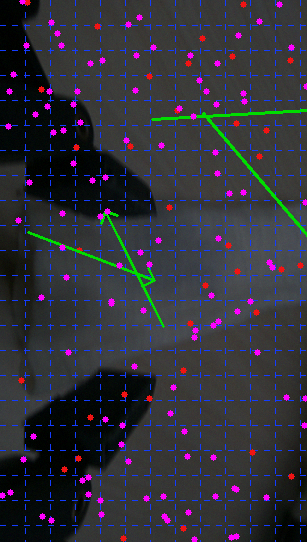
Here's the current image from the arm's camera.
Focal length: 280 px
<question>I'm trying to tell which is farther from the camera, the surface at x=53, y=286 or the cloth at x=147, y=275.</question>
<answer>the cloth at x=147, y=275</answer>
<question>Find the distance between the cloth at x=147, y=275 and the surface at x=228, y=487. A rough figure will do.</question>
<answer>189 mm</answer>
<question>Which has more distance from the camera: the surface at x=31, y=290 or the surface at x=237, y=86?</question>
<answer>the surface at x=237, y=86</answer>
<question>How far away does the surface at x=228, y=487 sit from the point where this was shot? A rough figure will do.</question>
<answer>214 mm</answer>
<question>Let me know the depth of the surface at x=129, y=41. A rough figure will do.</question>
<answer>142 mm</answer>
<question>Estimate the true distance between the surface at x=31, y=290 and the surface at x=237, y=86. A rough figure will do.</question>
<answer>180 mm</answer>
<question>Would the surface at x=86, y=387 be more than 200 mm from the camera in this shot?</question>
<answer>no</answer>
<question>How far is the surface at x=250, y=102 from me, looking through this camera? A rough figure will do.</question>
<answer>188 mm</answer>
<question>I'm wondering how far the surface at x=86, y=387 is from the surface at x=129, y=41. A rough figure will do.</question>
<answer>165 mm</answer>
